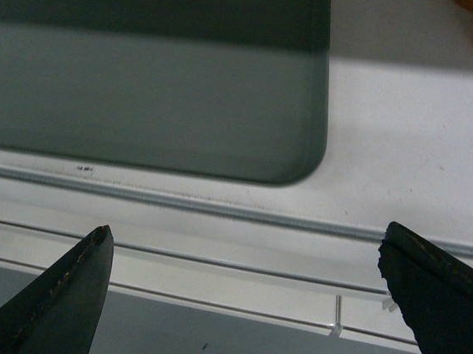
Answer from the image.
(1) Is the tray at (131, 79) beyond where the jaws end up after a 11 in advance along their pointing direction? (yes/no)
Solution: No.
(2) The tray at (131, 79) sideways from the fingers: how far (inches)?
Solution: Close to 2.9 in to the left.
